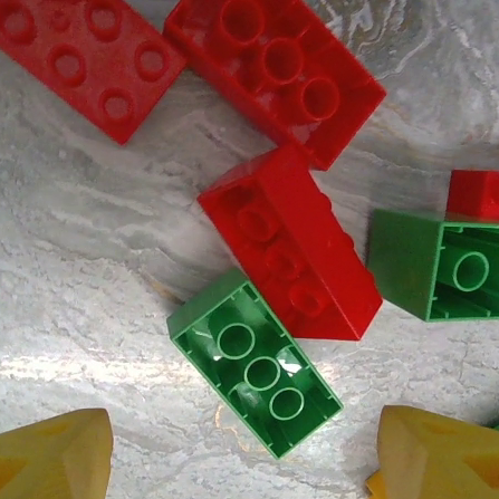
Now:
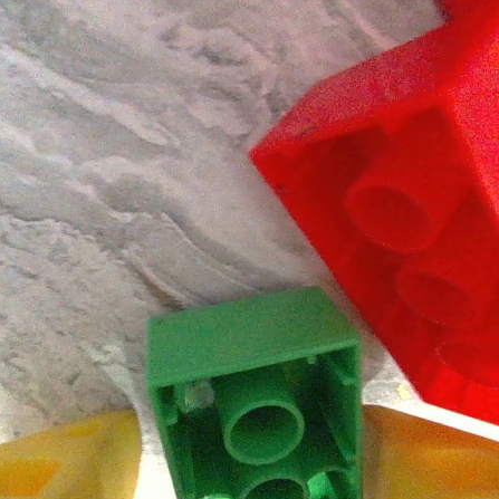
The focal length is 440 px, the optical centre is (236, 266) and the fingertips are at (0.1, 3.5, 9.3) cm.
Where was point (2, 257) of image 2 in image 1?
[81, 279]
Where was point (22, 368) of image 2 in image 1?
[94, 339]
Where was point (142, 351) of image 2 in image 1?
[154, 321]
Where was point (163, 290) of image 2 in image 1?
[161, 287]
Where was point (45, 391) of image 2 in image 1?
[106, 351]
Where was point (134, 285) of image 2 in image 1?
[145, 285]
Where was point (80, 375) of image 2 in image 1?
[124, 340]
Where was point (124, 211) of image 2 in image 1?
[137, 249]
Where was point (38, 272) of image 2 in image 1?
[98, 285]
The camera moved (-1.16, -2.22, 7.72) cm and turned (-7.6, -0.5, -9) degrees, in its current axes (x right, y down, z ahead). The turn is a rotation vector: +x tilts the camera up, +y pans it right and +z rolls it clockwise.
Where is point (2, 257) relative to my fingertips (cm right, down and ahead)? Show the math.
In image 1: (81, 279)
Lens distortion: small
With the camera's turn undone = (81, 279) rotated by (7.6, 0.5, 9) degrees = (88, 196)
Disparity in x = 88 − 2 = 86 px
Pixels from centre = 88 − 236 = -148 px
Depth = (focal length × move right − pixels from centre × move ahead) ÷ disparity = (440 × (-1.16) − (-148) × 7.72) ÷ 86 = (-510.4 − (-1142.56)) ÷ 86 = 632.16 ÷ 86 = 7.4 cm
Right of the camera = (x − centre x) × depth ÷ focal length = (2 − 236) × 7.4 ÷ 440 = -3.9 cm
Down from the camera = (y − centre y) × depth ÷ focal length = (257 − 266) × 7.4 ÷ 440 = -0.2 cm
From the fingertips = (right, down, depth) − fingertips = (-3.9, -0.2, 7.4) − (0.1, 3.5, 9.3) = (-4.0, -3.7, -1.9) cm
Would the fingertips close on that exact spot? no
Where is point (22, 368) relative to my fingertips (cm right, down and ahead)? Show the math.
In image 1: (94, 339)
Lens distortion: small
With the camera's turn undone = (94, 339) rotated by (7.6, 0.5, 9) degrees = (95, 258)
Disparity in y = 258 − 368 = -110 px
Pixels from centre = 258 − 266 = -8 px
Depth = (focal length × move down − pixels from centre × move ahead) ÷ disparity = (440 × (-2.22) − (-8) × 7.72) ÷ (-110) = (-976.8 − (-61.76)) ÷ (-110) = -915.04 ÷ (-110) = 8.3 cm
Right of the camera = (x − centre x) × depth ÷ focal length = (22 − 236) × 8.3 ÷ 440 = -4.0 cm
Down from the camera = (y − centre y) × depth ÷ focal length = (368 − 266) × 8.3 ÷ 440 = 1.9 cm
From the fingertips = (right, down, depth) − fingertips = (-4.0, 1.9, 8.3) − (0.1, 3.5, 9.3) = (-4.1, -1.6, -1.0) cm
Would the fingertips close on that exact spot? no
